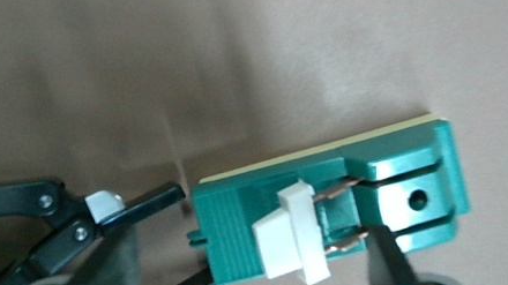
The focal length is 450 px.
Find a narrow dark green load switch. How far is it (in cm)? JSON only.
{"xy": [293, 212], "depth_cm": 17.0}
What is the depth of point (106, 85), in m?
0.213
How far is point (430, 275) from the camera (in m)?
0.217
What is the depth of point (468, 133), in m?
0.224
